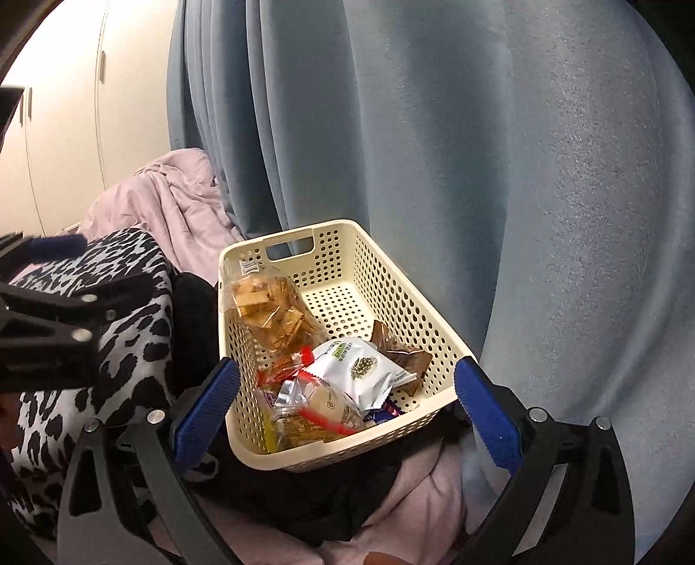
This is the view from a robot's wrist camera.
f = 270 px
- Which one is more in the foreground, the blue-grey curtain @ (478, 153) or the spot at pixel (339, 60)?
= blue-grey curtain @ (478, 153)
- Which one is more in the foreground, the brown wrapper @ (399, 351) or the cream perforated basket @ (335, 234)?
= brown wrapper
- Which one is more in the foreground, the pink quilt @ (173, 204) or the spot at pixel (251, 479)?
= spot at pixel (251, 479)
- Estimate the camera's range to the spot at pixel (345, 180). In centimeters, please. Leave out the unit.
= 35.0
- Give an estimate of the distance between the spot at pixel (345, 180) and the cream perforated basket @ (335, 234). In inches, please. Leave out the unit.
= 3.0
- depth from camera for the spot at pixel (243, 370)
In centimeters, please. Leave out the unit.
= 22.4
